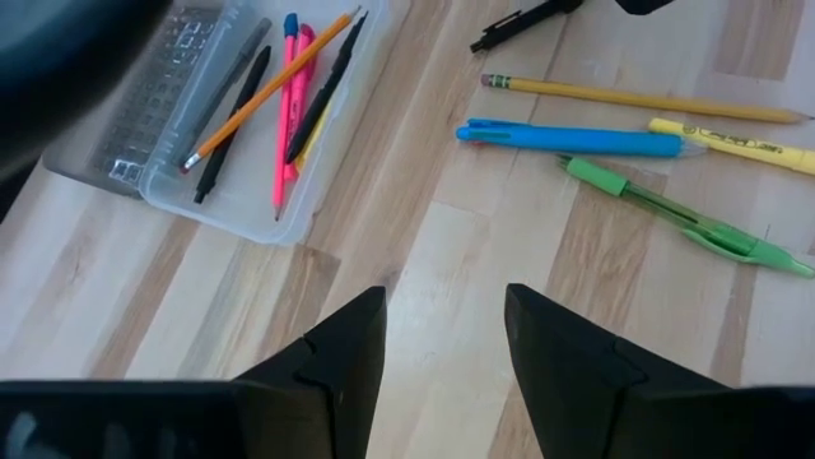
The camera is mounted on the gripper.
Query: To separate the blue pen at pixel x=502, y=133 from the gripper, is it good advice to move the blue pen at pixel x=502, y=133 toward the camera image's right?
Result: yes
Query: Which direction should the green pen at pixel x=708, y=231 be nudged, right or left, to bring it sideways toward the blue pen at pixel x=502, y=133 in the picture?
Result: left
